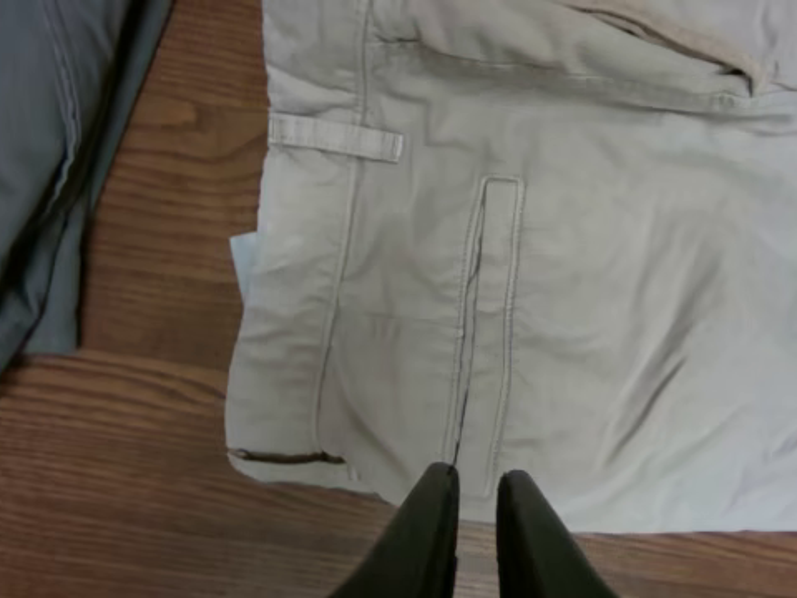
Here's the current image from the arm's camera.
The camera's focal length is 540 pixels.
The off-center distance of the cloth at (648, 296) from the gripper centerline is 75 millimeters right.
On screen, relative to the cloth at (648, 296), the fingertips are lower.
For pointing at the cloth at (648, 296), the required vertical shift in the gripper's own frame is down.
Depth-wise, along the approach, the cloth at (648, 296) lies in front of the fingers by 147 millimeters.
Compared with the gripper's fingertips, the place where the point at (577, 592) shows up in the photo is lower.
